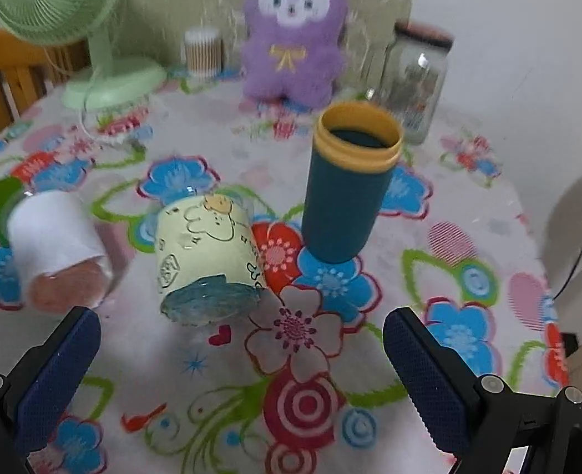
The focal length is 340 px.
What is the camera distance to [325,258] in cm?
26.2

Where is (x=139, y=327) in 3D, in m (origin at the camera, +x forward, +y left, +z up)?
(0.210, 0.100, -0.063)

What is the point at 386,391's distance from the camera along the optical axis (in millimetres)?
201

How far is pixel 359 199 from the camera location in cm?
21.4

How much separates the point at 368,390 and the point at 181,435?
11.7 cm

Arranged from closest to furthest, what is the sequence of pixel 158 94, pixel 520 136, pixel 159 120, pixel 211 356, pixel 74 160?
1. pixel 211 356
2. pixel 74 160
3. pixel 159 120
4. pixel 158 94
5. pixel 520 136

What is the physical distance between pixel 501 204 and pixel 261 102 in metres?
0.33

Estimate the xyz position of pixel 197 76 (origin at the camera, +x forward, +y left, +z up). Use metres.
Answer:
(0.471, 0.139, 0.247)

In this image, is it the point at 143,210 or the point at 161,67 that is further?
the point at 161,67

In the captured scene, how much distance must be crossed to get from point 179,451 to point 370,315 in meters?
0.16

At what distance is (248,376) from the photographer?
0.656 ft

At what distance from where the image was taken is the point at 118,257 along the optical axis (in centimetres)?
24.5

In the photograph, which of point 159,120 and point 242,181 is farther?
point 159,120

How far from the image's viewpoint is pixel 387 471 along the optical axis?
165 millimetres

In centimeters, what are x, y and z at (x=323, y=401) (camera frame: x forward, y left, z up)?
(19.4, -2.3, -10.1)

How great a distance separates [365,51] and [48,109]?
491 millimetres

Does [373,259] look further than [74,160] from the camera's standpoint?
No

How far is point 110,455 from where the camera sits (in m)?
0.15

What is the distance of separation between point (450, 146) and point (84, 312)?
1.478 ft

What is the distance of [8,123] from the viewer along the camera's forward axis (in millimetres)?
600

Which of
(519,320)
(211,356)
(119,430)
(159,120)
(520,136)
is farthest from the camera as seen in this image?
(520,136)

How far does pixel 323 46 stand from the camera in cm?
37.8

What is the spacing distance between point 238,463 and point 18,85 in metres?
0.80
